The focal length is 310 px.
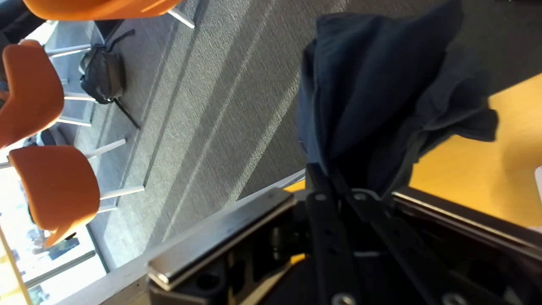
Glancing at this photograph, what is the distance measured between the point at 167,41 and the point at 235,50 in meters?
0.565

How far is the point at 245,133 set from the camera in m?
1.857

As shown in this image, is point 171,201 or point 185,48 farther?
point 171,201

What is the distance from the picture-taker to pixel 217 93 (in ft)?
6.284

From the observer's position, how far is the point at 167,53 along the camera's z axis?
2.080 metres

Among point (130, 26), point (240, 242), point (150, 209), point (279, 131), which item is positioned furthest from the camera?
point (150, 209)

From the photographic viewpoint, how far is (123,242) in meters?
2.844

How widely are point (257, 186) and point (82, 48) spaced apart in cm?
189.7

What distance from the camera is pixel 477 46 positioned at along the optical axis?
1.167 meters

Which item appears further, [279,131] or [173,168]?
[173,168]

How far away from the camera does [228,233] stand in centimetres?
10.2

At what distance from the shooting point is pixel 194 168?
2.151 m

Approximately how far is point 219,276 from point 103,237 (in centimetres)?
344.8

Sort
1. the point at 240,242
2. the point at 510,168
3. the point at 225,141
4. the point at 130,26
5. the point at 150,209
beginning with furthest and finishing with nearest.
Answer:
the point at 150,209
the point at 130,26
the point at 225,141
the point at 510,168
the point at 240,242

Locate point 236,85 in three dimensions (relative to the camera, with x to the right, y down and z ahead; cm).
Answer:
(-20.6, -40.1, 183.0)

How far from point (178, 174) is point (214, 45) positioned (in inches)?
37.27

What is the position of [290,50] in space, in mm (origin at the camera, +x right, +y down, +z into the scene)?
(100, -535, 1611)

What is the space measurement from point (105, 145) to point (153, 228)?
83.4 centimetres

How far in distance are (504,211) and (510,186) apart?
5.2 centimetres

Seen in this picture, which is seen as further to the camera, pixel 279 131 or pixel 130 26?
pixel 130 26

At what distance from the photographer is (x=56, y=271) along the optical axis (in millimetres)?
3245

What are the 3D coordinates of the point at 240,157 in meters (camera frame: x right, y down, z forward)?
(-0.187, 0.025, 1.914)

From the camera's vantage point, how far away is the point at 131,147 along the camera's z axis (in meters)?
2.491
